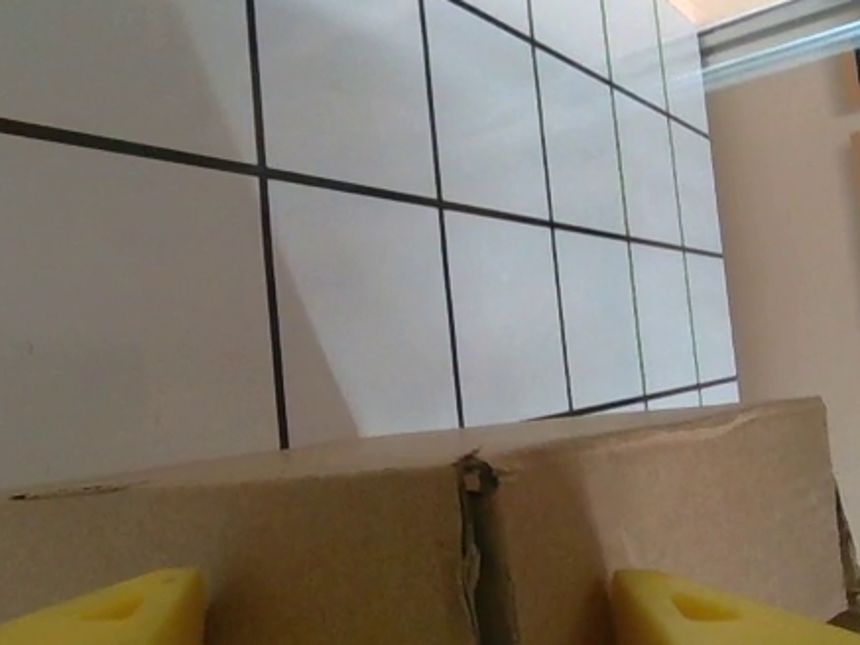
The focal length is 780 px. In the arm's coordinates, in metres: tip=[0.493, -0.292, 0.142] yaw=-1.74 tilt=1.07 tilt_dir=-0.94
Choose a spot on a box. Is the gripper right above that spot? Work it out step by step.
Box: at (408, 636)
Going straight down, the gripper lands at: (401, 608)
Offset right in the picture ≈ -0.013 m
Offset up in the picture ≈ 0.000 m
Picture right, in the arm's axes = (cos(yaw), sin(yaw)) = (cos(-1.74), sin(-1.74)) = (-0.168, -0.986)
Picture up, in the arm's axes = (-sin(yaw), cos(yaw)) = (0.986, -0.168)
Move = offset right * picture right + offset up * picture up = -0.013 * (-0.168, -0.986) + 0.000 * (0.986, -0.168) = (0.002, 0.013) m
Goal = tip + move = (0.493, -0.292) + (0.002, 0.013) = (0.495, -0.279) m
Length of the move = sqrt(0.002^2 + 0.013^2) = 0.013 m
Lined up (within 0.02 m)? 0.013 < 0.02, so yes
